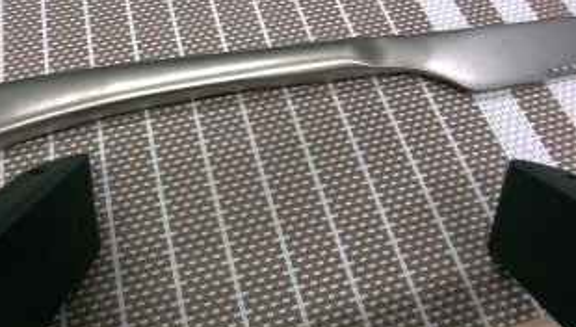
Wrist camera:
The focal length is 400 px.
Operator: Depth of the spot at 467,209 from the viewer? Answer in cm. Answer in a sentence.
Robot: The range from the camera to the spot at 467,209 is 10.3cm.
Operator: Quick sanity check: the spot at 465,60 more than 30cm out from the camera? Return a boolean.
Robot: false
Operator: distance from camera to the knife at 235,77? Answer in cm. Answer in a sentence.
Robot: The knife at 235,77 appears at a camera distance of 10.7cm.
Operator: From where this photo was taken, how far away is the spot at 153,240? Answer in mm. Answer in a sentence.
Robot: From where the picture was taken, the spot at 153,240 is about 93mm away.
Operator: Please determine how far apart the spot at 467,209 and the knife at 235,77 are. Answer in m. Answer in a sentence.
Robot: The direct distance between the spot at 467,209 and the knife at 235,77 works out to 0.068m.
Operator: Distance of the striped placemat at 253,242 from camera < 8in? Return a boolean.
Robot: true
